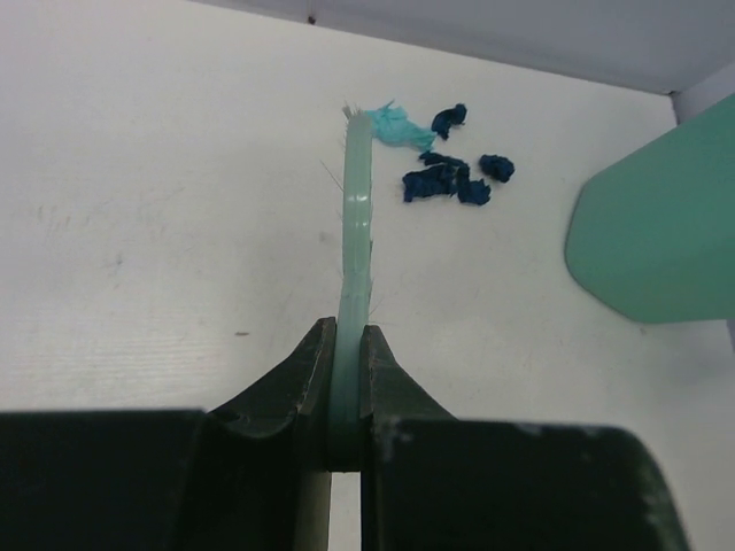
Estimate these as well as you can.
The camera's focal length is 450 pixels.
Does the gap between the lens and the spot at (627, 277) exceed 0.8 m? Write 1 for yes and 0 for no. 0
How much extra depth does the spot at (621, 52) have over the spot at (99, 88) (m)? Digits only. 0.231
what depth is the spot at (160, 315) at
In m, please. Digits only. 0.396
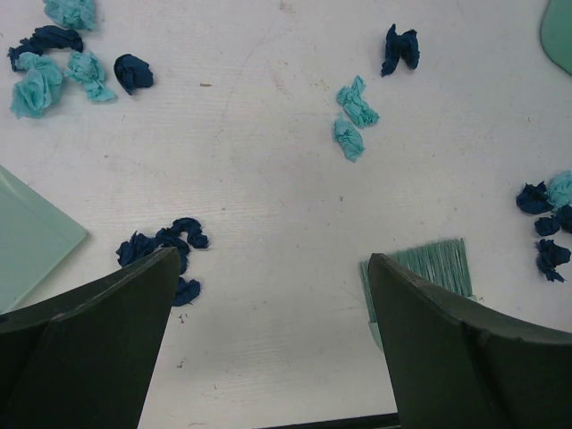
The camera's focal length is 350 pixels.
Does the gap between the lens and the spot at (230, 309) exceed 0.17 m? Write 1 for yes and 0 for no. 1
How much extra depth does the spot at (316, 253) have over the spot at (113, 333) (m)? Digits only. 0.266
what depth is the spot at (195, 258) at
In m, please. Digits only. 0.344
